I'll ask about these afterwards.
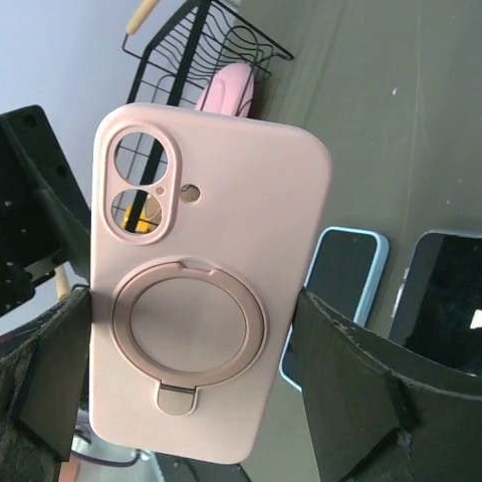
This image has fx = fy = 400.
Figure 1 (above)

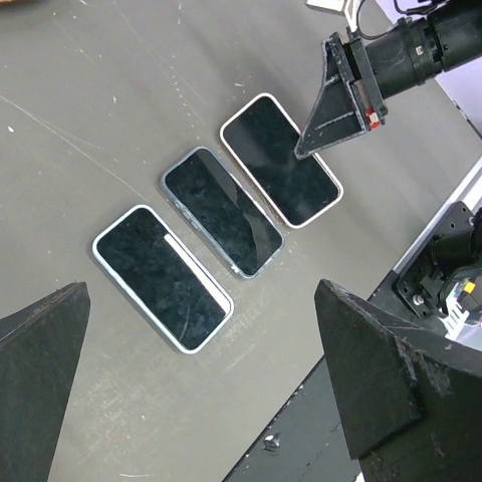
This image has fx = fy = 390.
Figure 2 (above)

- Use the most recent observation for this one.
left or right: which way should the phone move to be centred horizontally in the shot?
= right
